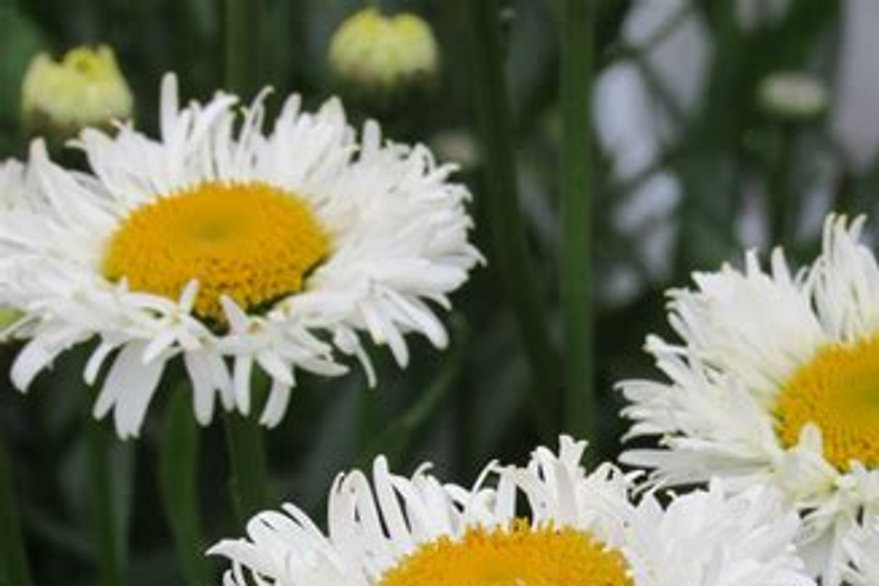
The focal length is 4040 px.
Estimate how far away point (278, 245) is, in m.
0.670
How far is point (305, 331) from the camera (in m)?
0.655
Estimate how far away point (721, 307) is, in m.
0.647
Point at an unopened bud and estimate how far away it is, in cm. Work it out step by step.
Pixel: (383, 52)
Opposite edges: (329, 55), (436, 49)
Size in pixels = √((436 − 329)² + (55 − 49)²) = 107 px
Real size ≈ 2.0 cm
Distance from the camera = focal length × real size / size in pixels = 4040 × 2.0 / 107 = 75.5 cm
